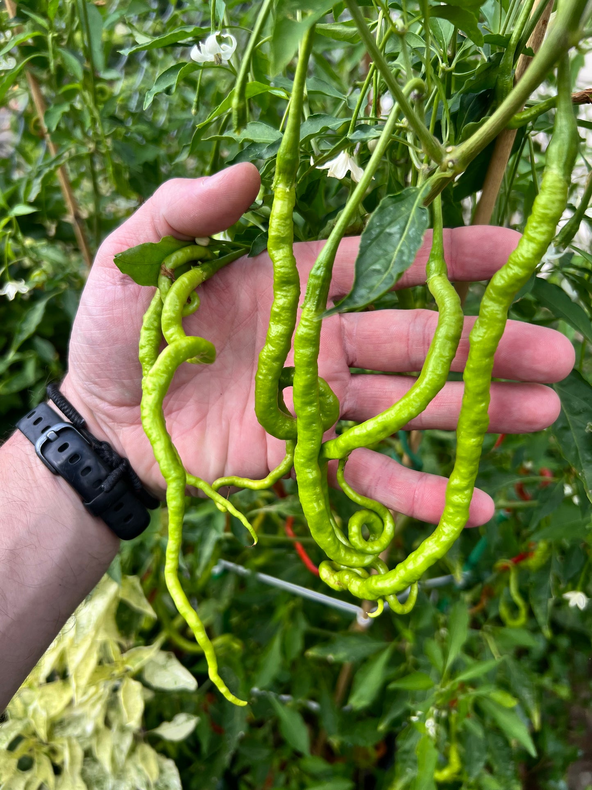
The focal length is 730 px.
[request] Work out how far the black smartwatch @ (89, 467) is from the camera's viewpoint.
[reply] About 27.3 centimeters.
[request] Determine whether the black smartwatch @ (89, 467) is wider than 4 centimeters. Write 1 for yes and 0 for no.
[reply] 0
